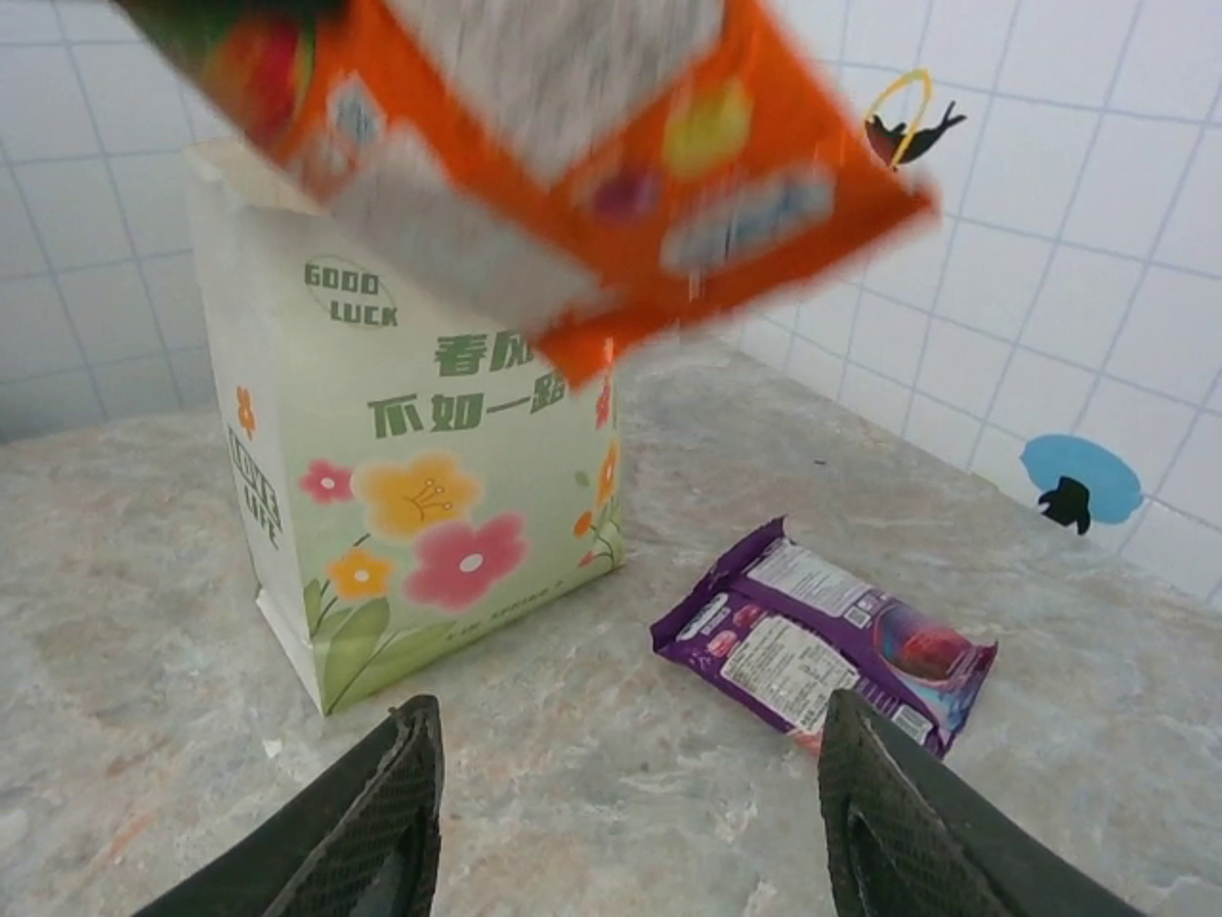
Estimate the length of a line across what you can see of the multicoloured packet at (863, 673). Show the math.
Physical size ~ 15.8 cm
Opposite edges: (704, 580), (959, 730)
Apparent size = sqrt((959 - 704)**2 + (730 - 580)**2) = 296 px
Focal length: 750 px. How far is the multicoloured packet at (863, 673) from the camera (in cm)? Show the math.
Depth = focal length * physical size / apparent size = 750 * 15.8 / 296 = 40.0 cm
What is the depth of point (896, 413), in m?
0.692
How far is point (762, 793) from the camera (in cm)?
36.1
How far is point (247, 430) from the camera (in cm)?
34.6
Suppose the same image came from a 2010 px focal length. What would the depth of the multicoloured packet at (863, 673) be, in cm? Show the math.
Depth = focal length * physical size / apparent size = 2010 * 15.8 / 296 = 107.3 cm
